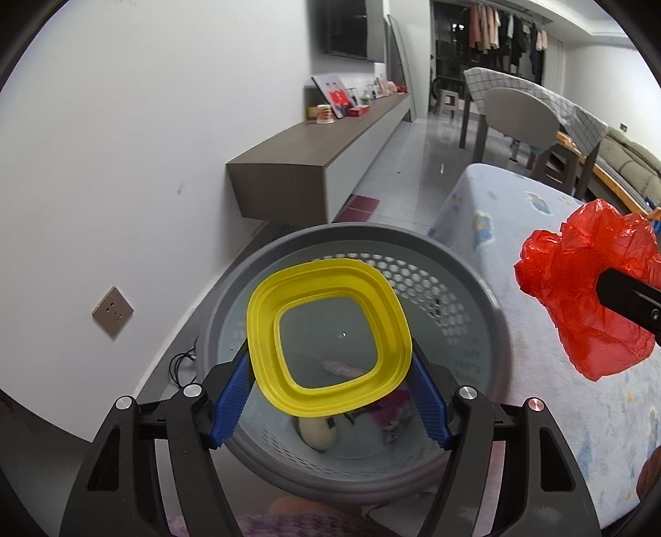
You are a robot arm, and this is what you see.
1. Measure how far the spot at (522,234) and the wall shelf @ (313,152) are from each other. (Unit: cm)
57.8
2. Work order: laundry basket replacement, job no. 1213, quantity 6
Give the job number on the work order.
1213
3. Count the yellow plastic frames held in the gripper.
Just one
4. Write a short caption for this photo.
A gripper holds up a piece of plastic in a home, with a basket behind it.
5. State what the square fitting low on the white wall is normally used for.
It is used to plug in electrical devices for power.
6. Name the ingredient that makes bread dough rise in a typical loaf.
Yeast
